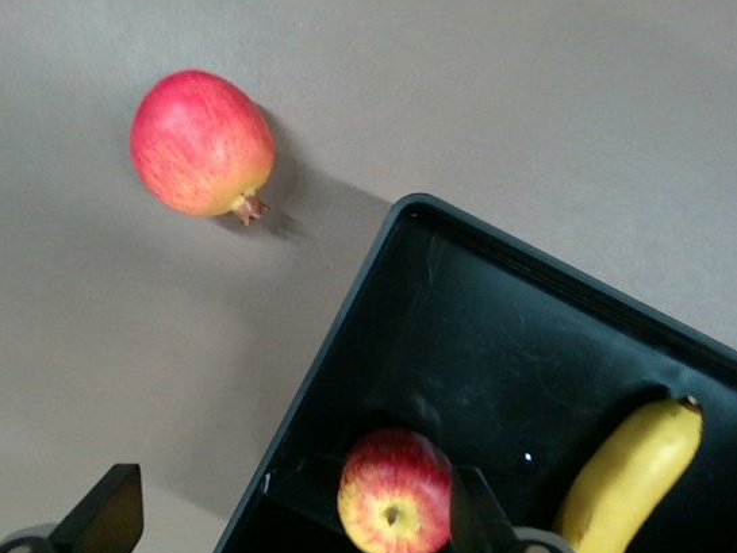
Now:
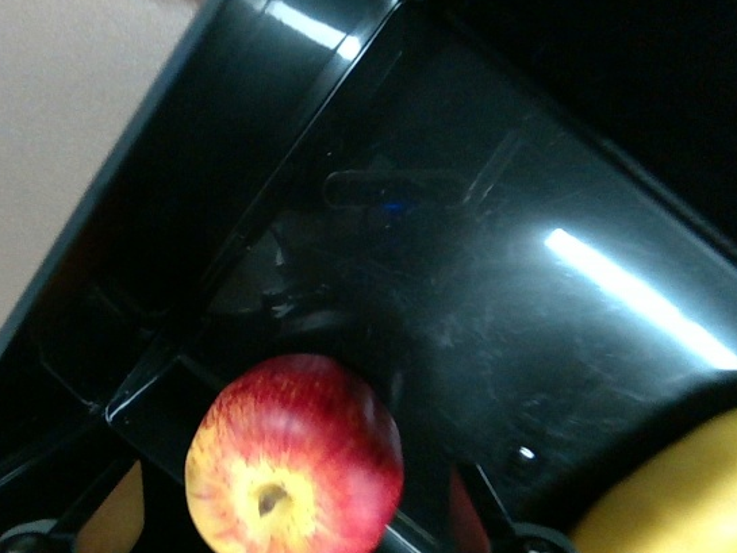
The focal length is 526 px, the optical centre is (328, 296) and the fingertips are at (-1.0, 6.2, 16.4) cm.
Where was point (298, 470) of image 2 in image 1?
[405, 496]
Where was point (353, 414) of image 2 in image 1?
[426, 459]
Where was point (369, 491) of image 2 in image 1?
[445, 500]
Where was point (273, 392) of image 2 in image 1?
[382, 457]
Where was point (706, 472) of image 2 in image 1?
[628, 450]
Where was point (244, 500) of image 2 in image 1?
[378, 519]
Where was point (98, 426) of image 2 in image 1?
[261, 497]
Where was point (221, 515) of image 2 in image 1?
[368, 530]
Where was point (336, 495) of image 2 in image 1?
[428, 506]
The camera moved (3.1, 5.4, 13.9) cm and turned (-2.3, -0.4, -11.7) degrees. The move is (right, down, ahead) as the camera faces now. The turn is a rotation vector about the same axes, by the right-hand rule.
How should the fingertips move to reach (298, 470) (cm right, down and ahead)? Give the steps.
In image 1: (405, 496)
Lens distortion: small
Without the rotation = (405, 496) rotated by (2.3, 0.4, 11.7) degrees = (368, 484)
Shift in x = 368 - 298 = 70 px
Pixels from centre = 368 - 328 = 40 px
Depth = (focal length * move right - pixels from centre * move ahead) / shift = (526 * 3.1 - 40 * 13.9) / 70 = (1630.6 - 556) / 70 = 1074.6 / 70 = 15.4 cm
Right of the camera = (x - centre x) * depth / focal length = (298 - 328) * 15.4 / 526 = -0.9 cm
Down from the camera = (y - centre y) * depth / focal length = (470 - 296) * 15.4 / 526 = 5.1 cm
From the fingertips = (right, down, depth) - fingertips = (-0.9, 5.1, 15.4) - (-1.0, 6.2, 16.4) = (0.1, -1.1, -1.0) cm
Between the fingers? maybe
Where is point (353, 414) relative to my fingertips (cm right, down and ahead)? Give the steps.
In image 1: (426, 459)
Lens distortion: small
Without the rotation = (426, 459) rotated by (2.3, 0.4, 11.7) degrees = (396, 453)
Shift in x = 396 - 353 = 43 px
Pixels from centre = 396 - 328 = 68 px
Depth = (focal length * move right - pixels from centre * move ahead) / shift = (526 * 3.1 - 68 * 13.9) / 43 = (1630.6 - 945.2) / 43 = 685.4 / 43 = 15.9 cm
Right of the camera = (x - centre x) * depth / focal length = (353 - 328) * 15.9 / 526 = 0.8 cm
Down from the camera = (y - centre y) * depth / focal length = (414 - 296) * 15.9 / 526 = 3.6 cm
From the fingertips = (right, down, depth) - fingertips = (0.8, 3.6, 15.9) - (-1.0, 6.2, 16.4) = (1.8, -2.6, -0.5) cm
Between the fingers? no
